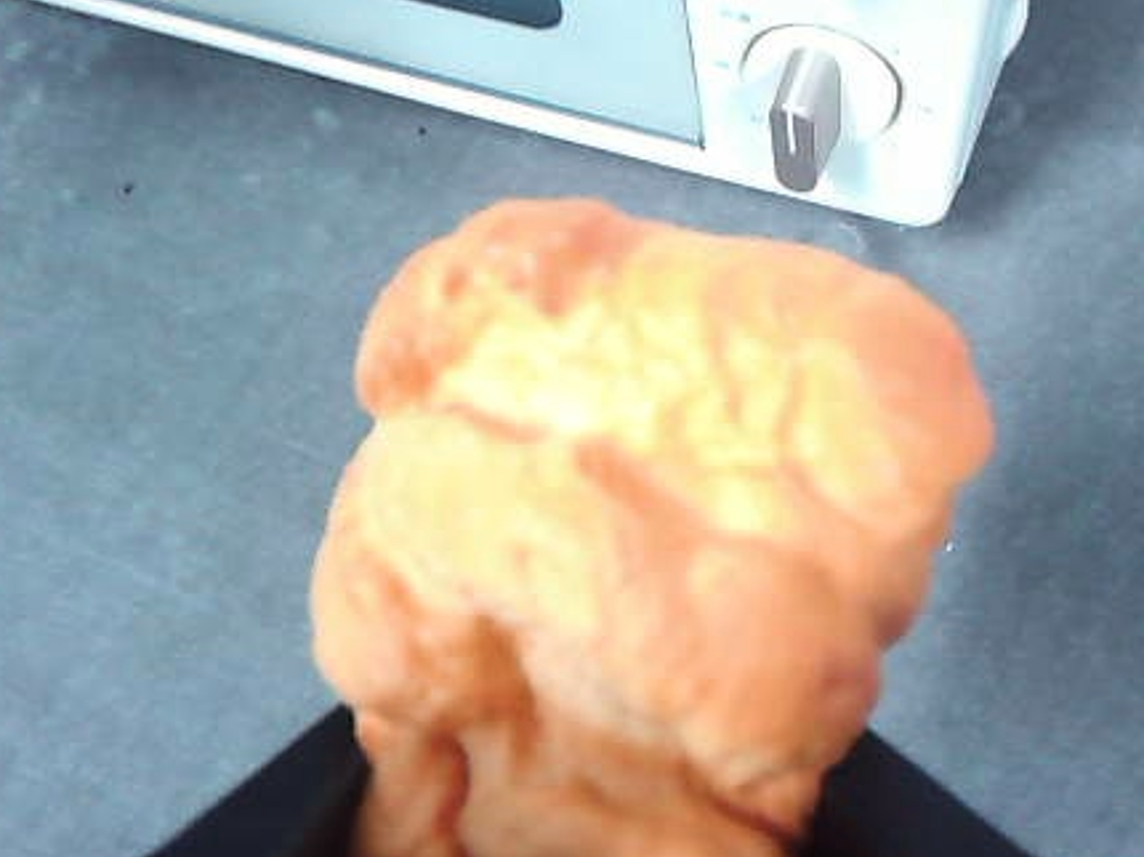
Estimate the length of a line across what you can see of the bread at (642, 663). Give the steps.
Physical size ≈ 4.2 cm
Edges: (313, 593), (867, 712)
Apparent size = √((867 - 313)² + (712 - 593)²) = 567 px
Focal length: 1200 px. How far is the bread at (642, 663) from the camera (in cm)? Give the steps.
Depth = focal length · physical size / apparent size = 1200 · 4.2 / 567 = 8.9 cm
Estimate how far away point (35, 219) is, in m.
0.404
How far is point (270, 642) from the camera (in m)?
0.333
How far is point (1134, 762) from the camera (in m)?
0.284
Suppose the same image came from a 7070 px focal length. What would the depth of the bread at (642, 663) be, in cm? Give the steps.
Depth = focal length · physical size / apparent size = 7070 · 4.2 / 567 = 52.4 cm
